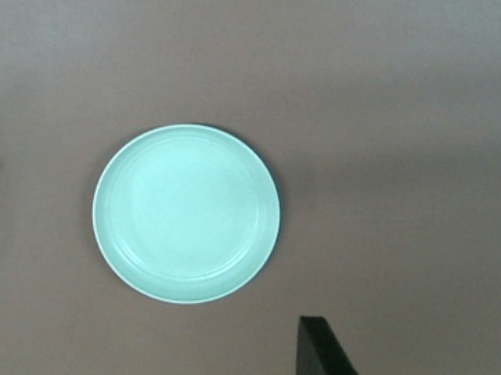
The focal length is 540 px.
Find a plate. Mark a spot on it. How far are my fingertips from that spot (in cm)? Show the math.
Where the fingertips would meet: pixel (140, 347), depth ≈ 16.4 cm
Plate: pixel (186, 213), depth ≈ 59.1 cm
Ahead = object depth - fingertip depth = 59.1 - 16.4 = 42.7 cm
Right of the fingertips ≈ 2.3 cm
Down from the fingertips ≈ 1.4 cm
Straight-line distance = sqrt(ahead^2 + right^2 + down^2) = sqrt(42.7^2 + 2.3^2 + 1.4^2) = 42.8 cm
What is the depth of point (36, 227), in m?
0.60
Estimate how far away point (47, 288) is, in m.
0.61
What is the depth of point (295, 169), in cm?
58.3
